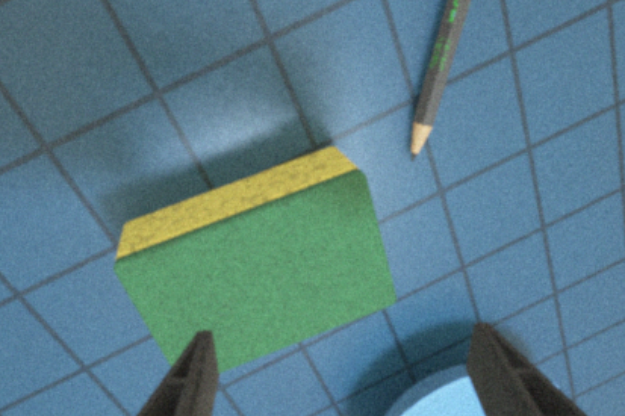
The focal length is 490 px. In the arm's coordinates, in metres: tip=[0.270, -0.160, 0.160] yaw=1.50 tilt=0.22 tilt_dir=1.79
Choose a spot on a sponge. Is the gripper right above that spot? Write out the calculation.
Sponge: pixel (259, 260)
Where the gripper would land: (297, 254)
Error right in the picture ≈ -0.015 m
Error up in the picture ≈ -0.001 m
Picture right, in the arm's axes = (cos(yaw), sin(yaw)) = (cos(1.50), sin(1.50)) = (0.071, 0.997)
Picture up, in the arm's axes = (-sin(yaw), cos(yaw)) = (-0.997, 0.071)
Move = error right × picture right + error up × picture up = -0.015 × (0.071, 0.997) + (-0.001) × (-0.997, 0.071) = (0.000, -0.015) m
Goal = tip + move = (0.270, -0.160) + (0.000, -0.015) = (0.270, -0.175) m
Distance to move = √(0.000² + (-0.015)²) = 0.015 m
Lined up (within 0.02 m)? 0.015 < 0.02, so yes
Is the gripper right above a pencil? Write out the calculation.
Pencil: pixel (444, 50)
Where the gripper would land: (297, 254)
Error right in the picture ≈ 0.070 m
Error up in the picture ≈ 0.069 m
Picture right, in the arm's axes = (cos(yaw), sin(yaw)) = (cos(1.50), sin(1.50)) = (0.071, 0.997)
Picture up, in the arm's axes = (-sin(yaw), cos(yaw)) = (-0.997, 0.071)
Move = error right × picture right + error up × picture up = 0.070 × (0.071, 0.997) + 0.069 × (-0.997, 0.071) = (-0.064, 0.075) m
Goal = tip + move = (0.270, -0.160) + (-0.064, 0.075) = (0.206, -0.085) m
Distance to move = √((-0.064)² + 0.075²) = 0.099 m
Lined up (within 0.02 m)? 0.099 ≥ 0.02, so no
